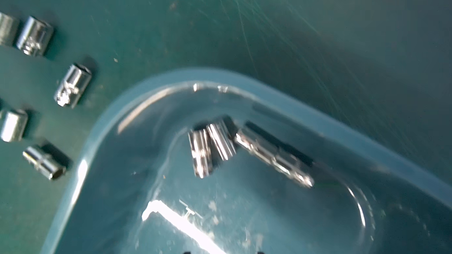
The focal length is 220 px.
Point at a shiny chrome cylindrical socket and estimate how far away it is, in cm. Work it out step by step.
Location: (36, 34)
Opposite edges: (27, 54), (42, 21)
Size in pixels = √((42 - 27)² + (54 - 21)²) = 36 px
Real size ≈ 2.3 cm
Distance = focal length · real size / size in pixels = 220 · 2.3 / 36 = 14.1 cm
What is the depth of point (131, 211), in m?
0.15
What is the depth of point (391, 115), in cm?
12.9
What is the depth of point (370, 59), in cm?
12.8
